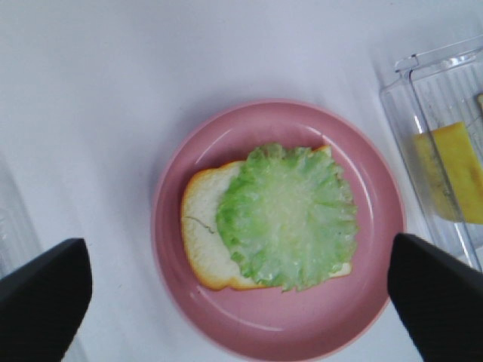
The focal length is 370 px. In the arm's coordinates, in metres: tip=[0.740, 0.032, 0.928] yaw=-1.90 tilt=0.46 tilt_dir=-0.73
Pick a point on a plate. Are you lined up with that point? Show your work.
Plate: at (270, 324)
Going straight down, the gripper lands at: (193, 217)
Gap right in the picture ≈ 0.067 m
Gap up in the picture ≈ -0.087 m
Picture right, in the arm's axes = (cos(yaw), sin(yaw)) = (cos(-1.90), sin(-1.90)) = (-0.323, -0.946)
Picture up, in the arm's axes = (-sin(yaw), cos(yaw)) = (0.946, -0.323)
Move = gap right * picture right + gap up * picture up = 0.067 * (-0.323, -0.946) + (-0.087) * (0.946, -0.323) = (-0.104, -0.035) m
Goal = tip + move = (0.740, 0.032) + (-0.104, -0.035) = (0.636, -0.003) m
Length of the move = sqrt((-0.104)^2 + (-0.035)^2) = 0.110 m
Lined up (within 0.02 m)? 0.110 >= 0.02, so no
